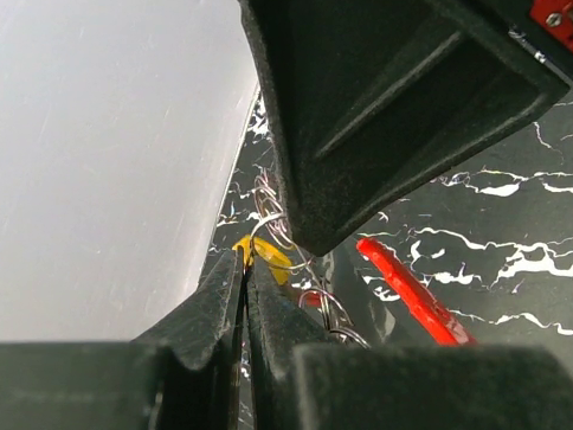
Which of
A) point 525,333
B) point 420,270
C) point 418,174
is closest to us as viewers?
point 418,174

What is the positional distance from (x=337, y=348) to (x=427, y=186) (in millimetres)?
377

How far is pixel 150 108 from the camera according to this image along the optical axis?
58.7cm

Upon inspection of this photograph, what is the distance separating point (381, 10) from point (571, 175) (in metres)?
0.276

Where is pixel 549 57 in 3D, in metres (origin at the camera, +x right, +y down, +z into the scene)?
(0.048, -0.029, 0.087)

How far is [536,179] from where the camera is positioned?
1.082ft

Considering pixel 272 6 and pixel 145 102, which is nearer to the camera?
pixel 272 6

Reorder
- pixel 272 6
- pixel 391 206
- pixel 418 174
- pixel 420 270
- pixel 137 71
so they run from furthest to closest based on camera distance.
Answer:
pixel 137 71 → pixel 391 206 → pixel 420 270 → pixel 418 174 → pixel 272 6

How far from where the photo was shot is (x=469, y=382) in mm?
33

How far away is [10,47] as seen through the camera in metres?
0.484

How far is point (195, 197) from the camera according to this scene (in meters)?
0.629

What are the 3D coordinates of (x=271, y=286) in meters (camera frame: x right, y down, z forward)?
(-0.004, 0.017, 0.114)

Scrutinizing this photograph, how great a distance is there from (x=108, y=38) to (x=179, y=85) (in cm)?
10.6

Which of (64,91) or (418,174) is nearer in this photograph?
(418,174)

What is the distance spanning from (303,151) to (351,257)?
314mm

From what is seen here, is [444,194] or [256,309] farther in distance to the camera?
[444,194]

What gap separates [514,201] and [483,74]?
263 millimetres

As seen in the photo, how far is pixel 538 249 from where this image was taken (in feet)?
1.030

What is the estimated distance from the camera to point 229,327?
8.8 centimetres

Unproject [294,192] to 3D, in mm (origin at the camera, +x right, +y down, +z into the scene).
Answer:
(2, -6, 128)

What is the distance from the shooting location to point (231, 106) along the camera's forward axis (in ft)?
2.164

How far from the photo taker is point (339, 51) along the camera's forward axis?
0.335ft

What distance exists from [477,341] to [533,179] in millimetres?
118
